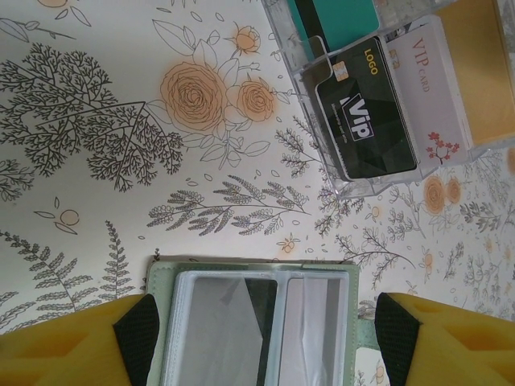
> Based on the image, should the gripper go left or right to approach the glossy black VIP card located at (366, 121)?
Right.
> Relative to the whitish VIP card located at (434, 96), tell me if the teal card located at (342, 19) is right or left in the image.
Left.
> Considering only down and up in the image, which one backs the gripper off from the glossy black VIP card located at (366, 121)?
Down.
> Would the fingertips end up beyond the glossy black VIP card located at (366, 121) if the gripper moved forward exactly 6 cm?
No.
> Gripper should back off from the teal card located at (342, 19). Down or up in the image?
Down.
